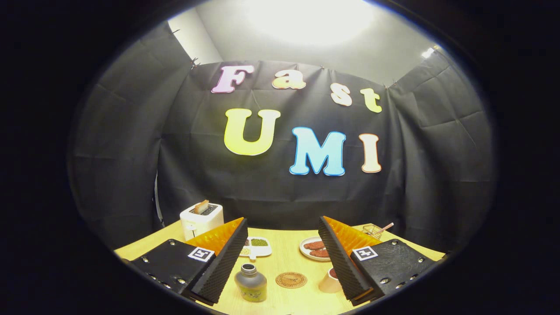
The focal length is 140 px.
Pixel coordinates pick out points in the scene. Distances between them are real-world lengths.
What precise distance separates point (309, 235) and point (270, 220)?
0.764 feet

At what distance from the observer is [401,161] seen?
82.3 cm

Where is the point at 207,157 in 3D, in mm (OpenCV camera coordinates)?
(-429, -38, 722)

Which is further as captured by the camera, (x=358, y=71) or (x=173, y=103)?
(x=358, y=71)

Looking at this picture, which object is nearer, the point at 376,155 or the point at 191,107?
the point at 191,107

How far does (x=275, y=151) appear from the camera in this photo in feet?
2.517

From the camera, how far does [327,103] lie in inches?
33.47

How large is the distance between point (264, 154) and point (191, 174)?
45.2 centimetres

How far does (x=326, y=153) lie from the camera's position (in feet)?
2.617

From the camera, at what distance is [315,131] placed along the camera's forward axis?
31.87 inches

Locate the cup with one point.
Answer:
(330, 282)

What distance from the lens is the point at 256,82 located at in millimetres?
814

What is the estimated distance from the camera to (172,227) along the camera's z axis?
47.6 cm

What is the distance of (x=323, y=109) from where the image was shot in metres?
0.840

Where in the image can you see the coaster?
[291,280]

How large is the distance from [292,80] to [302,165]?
68.2 centimetres

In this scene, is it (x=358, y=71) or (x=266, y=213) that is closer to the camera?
(x=266, y=213)

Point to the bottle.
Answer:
(251, 284)

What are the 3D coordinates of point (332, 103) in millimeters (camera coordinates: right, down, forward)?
(324, -464, 857)

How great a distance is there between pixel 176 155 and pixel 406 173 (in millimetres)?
1543
